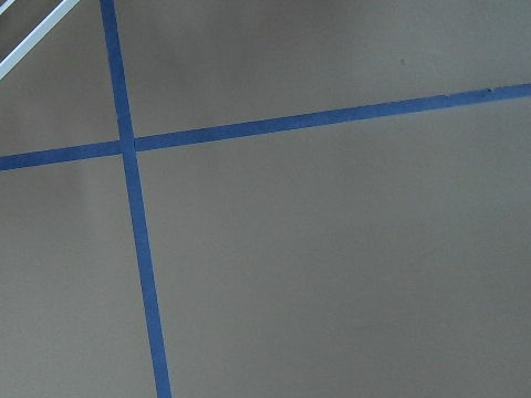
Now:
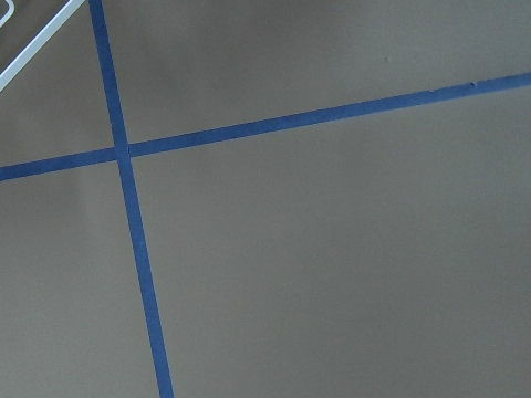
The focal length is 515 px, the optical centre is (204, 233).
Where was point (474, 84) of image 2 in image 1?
[491, 90]
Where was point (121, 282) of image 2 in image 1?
[121, 280]
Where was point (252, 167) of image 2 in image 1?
[261, 167]
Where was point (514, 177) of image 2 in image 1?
[528, 187]
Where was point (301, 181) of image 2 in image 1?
[311, 183]
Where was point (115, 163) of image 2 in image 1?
[120, 156]
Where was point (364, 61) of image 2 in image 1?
[380, 62]
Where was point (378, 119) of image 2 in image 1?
[392, 123]
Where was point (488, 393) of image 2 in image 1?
out of view
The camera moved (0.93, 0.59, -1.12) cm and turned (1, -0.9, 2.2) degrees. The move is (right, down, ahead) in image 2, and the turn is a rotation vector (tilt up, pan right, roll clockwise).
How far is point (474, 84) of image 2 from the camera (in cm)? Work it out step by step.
In image 1: (491, 90)
Lens distortion: small
Without the rotation = (491, 90) rotated by (-1, 0.9, -2.2) degrees = (495, 87)
Parallax in x = 495 - 474 = 21 px
Pixels from centre = 495 - 204 = 291 px
Depth = (focal length * move right - pixels from centre * move ahead) / parallax = (515 * 0.93 - 291 * (-1.12)) / 21 = (478.95 - (-325.92)) / 21 = 804.87 / 21 = 38.3 cm
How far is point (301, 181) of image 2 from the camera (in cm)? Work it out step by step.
In image 1: (311, 183)
Lens distortion: small
Without the rotation = (311, 183) rotated by (-1, 0.9, -2.2) degrees = (317, 188)
Parallax in x = 317 - 301 = 16 px
Pixels from centre = 317 - 204 = 113 px
Depth = (focal length * move right - pixels from centre * move ahead) / parallax = (515 * 0.93 - 113 * (-1.12)) / 16 = (478.95 - (-126.56)) / 16 = 605.51 / 16 = 37.8 cm
